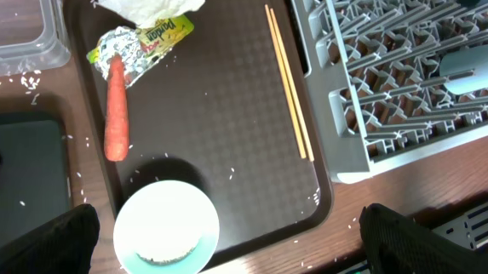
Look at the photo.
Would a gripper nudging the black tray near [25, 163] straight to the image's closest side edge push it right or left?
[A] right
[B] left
B
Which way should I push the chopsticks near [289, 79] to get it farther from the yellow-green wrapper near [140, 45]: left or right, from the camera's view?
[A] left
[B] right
B
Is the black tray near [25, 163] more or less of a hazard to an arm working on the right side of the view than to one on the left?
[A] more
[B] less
B
